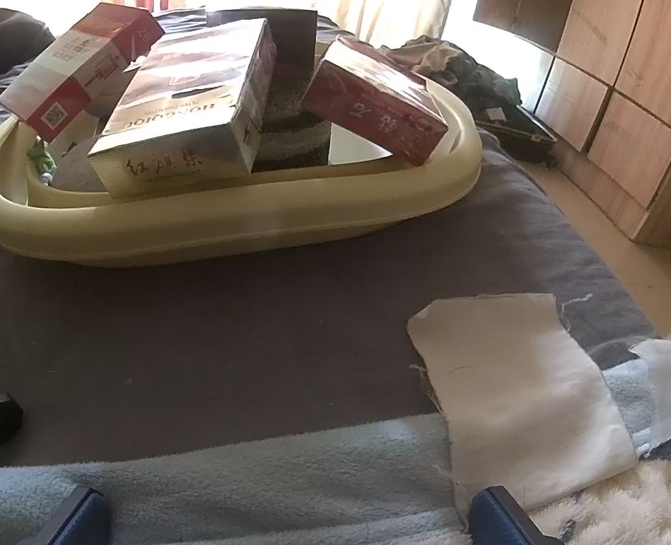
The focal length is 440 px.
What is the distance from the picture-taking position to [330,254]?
0.593 feet

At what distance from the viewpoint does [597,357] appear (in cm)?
15.2

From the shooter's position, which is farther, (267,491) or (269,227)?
(269,227)

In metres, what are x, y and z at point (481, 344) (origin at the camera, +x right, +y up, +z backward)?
(0.053, -0.024, -0.150)

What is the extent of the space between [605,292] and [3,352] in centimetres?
27.1

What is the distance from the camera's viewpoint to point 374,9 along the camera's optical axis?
1.570m

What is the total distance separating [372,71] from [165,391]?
0.149 meters

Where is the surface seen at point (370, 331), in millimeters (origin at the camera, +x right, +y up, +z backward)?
(12, -21, -154)

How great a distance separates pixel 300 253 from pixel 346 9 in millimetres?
1744

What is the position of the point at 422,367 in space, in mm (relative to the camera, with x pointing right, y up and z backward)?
(30, -31, -142)

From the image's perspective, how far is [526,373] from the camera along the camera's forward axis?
14.1 centimetres

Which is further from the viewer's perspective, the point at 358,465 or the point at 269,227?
the point at 269,227

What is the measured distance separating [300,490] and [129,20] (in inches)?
9.78

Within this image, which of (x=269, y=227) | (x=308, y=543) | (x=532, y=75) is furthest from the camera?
(x=532, y=75)

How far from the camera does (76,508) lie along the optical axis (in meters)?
0.079

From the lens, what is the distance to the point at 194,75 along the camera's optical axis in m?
0.159

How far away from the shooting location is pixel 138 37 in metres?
0.202

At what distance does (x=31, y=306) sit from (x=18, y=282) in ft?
0.069

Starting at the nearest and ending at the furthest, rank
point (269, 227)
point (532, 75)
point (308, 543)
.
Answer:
point (308, 543) → point (269, 227) → point (532, 75)

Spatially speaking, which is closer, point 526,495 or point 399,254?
point 526,495

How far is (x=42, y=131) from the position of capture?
7.28 inches

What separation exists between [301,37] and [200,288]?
0.131 meters

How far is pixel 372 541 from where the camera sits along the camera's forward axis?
94 mm
